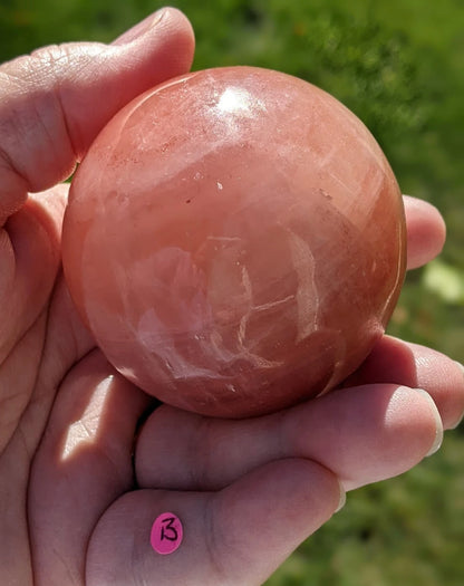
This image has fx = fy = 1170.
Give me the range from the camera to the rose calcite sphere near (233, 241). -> approx. 0.246 meters
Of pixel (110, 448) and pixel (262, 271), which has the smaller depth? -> pixel (262, 271)
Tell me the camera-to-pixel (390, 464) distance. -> approx. 0.264 meters
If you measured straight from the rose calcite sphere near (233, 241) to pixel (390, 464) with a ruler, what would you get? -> approx. 0.064 meters
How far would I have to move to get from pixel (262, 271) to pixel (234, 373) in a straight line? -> approx. 0.026 meters
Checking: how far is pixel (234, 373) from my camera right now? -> approx. 0.260 meters
